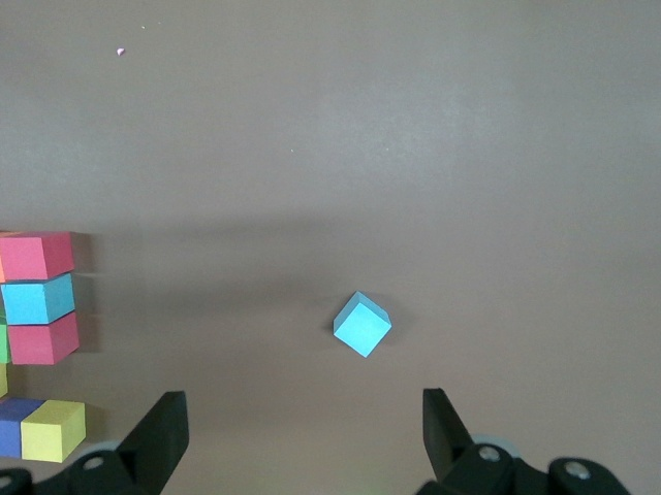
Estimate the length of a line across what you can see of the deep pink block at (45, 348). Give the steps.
Actual span ≈ 5.9 cm
Edges: (41, 324), (49, 364)
Apparent span = √((49 - 41)² + (364 - 324)²) = 41 px
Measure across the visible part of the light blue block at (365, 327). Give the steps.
Actual span ≈ 7.0 cm
Edges: (341, 309), (380, 339)
Apparent span = √((380 - 341)² + (339 - 309)²) = 49 px
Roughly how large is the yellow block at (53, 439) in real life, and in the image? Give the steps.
Actual span ≈ 9.0 cm
Edges: (53, 400), (53, 461)
Apparent span = 461 - 400 = 61 px
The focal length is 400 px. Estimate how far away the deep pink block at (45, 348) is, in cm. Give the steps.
Distance = focal length × actual span / apparent span = 400 × 5.9 / 41 = 57.6 cm
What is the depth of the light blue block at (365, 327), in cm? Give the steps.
Distance = focal length × actual span / apparent span = 400 × 7.0 / 49 = 57.1 cm
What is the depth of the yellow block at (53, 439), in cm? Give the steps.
Distance = focal length × actual span / apparent span = 400 × 9.0 / 61 = 59.0 cm
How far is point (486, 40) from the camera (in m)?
0.546
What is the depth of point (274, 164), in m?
0.579
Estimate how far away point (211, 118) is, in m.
0.568
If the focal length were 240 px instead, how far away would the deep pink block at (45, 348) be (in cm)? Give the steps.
Distance = focal length × actual span / apparent span = 240 × 5.9 / 41 = 34.5 cm
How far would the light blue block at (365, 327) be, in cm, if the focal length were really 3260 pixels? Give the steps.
Distance = focal length × actual span / apparent span = 3260 × 7.0 / 49 = 465.7 cm
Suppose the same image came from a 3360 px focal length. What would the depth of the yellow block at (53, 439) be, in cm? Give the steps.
Distance = focal length × actual span / apparent span = 3360 × 9.0 / 61 = 495.7 cm
